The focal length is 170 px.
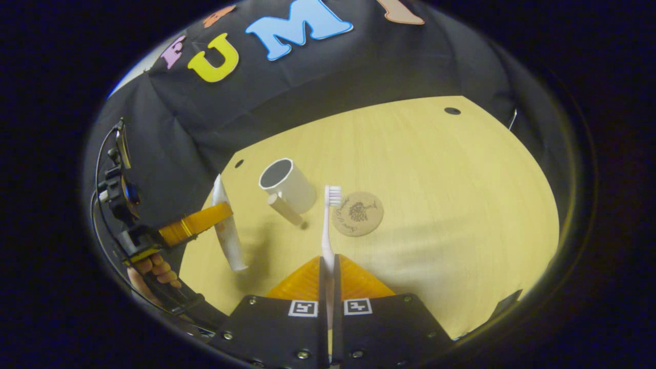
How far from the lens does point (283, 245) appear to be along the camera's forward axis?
0.260 meters

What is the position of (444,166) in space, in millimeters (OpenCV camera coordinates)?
(210, -46, 239)

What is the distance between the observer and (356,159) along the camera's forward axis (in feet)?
1.111

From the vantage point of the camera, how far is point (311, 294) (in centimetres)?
8.1

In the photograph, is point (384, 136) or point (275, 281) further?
point (384, 136)

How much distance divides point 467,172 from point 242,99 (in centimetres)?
84.0

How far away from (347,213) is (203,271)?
0.417 meters

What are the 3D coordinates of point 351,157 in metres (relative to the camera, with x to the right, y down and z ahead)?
(0.052, -0.080, 0.350)

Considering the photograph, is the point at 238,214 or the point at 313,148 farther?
the point at 313,148

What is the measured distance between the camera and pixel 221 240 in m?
0.176

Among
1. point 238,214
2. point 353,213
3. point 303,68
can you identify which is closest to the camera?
point 353,213

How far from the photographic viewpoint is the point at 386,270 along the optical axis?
177 millimetres

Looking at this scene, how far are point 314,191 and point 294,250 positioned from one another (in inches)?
4.91

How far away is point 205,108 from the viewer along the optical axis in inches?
23.72

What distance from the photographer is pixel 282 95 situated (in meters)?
0.539

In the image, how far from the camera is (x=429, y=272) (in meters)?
0.151

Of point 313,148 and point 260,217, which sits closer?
point 260,217

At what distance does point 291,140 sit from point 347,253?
0.473 metres

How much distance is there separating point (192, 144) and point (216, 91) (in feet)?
1.595

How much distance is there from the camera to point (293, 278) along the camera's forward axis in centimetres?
10.0

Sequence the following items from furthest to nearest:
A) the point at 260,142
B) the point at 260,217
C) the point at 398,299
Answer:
the point at 260,142
the point at 260,217
the point at 398,299

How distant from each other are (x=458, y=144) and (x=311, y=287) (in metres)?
0.376

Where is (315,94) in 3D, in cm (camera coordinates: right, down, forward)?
(-4.5, -40.3, 51.8)
